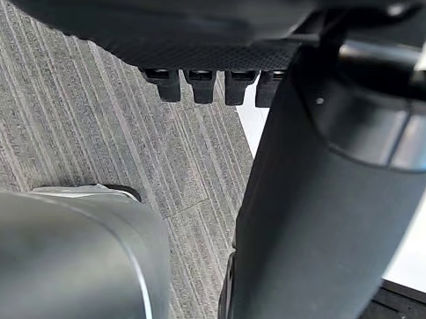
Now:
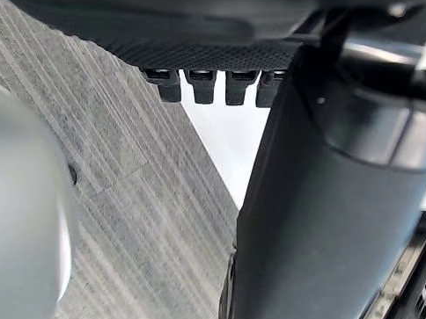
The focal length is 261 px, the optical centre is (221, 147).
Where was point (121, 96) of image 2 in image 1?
[194, 130]
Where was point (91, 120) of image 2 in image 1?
[164, 150]
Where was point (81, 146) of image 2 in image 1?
[151, 173]
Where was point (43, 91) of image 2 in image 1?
[130, 119]
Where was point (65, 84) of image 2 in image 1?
[149, 114]
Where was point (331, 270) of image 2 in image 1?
on the gripper
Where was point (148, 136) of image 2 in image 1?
[212, 172]
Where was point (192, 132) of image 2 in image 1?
hidden
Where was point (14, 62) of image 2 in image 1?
[111, 90]
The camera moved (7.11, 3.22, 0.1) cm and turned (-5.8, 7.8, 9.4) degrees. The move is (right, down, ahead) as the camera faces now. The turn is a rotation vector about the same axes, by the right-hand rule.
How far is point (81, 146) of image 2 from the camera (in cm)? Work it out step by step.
Same point in image 1: (151, 173)
Lens distortion: small
Without the rotation = (151, 173) rotated by (5.8, -7.8, -9.4) degrees = (115, 162)
Parallax in x = 115 − 81 = 34 px
Pixels from centre = 115 − 221 = -106 px
Depth = (focal length × move right − pixels from centre × move ahead) ÷ parallax = (261 × 7.11 − (-106) × 0.1) ÷ 34 = (1855.71 − (-10.6)) ÷ 34 = 1866.31 ÷ 34 = 54.9 cm
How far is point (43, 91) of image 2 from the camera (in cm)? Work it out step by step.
Same point in image 1: (130, 119)
Lens distortion: small
Without the rotation = (130, 119) rotated by (5.8, -7.8, -9.4) degrees = (80, 109)
Parallax in x = 80 − 43 = 37 px
Pixels from centre = 80 − 221 = -141 px
Depth = (focal length × move right − pixels from centre × move ahead) ÷ parallax = (261 × 7.11 − (-141) × 0.1) ÷ 37 = (1855.71 − (-14.1)) ÷ 37 = 1869.81 ÷ 37 = 50.5 cm
